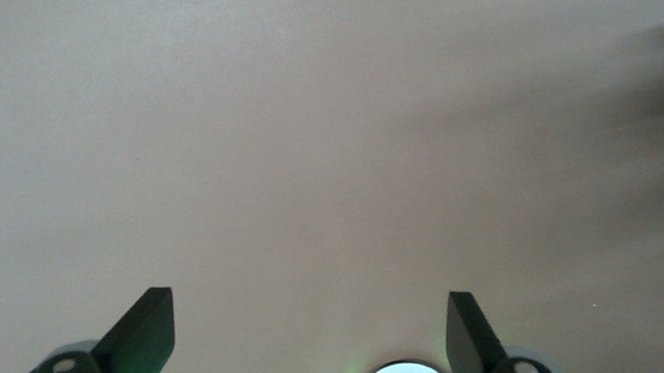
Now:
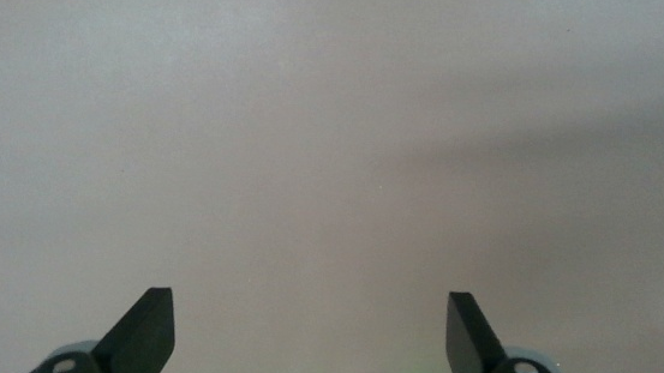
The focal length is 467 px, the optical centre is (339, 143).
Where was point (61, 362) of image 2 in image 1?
on the gripper
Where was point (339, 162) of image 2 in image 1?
[352, 125]
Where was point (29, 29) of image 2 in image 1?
[24, 26]
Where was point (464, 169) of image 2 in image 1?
[480, 119]
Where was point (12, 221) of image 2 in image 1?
[38, 219]
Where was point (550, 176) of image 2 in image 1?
[571, 116]
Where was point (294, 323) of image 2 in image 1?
[326, 290]
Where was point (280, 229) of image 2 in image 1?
[301, 199]
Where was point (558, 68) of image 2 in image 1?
[570, 2]
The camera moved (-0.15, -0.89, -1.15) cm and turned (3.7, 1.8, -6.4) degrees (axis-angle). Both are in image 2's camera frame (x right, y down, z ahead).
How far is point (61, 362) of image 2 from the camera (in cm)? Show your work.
Same point in image 1: it moves with the camera, so can't triangulate
Depth by eye ≈ 10.9 cm
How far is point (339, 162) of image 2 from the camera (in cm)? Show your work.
Same point in image 1: (352, 125)
Lens distortion: small
Without the rotation = (352, 125) rotated by (-3.7, -1.8, 6.4) degrees = (338, 156)
Disparity in y = 156 - 162 = -6 px, too small to triangulate
Depth by eye ≈ 62.4 cm
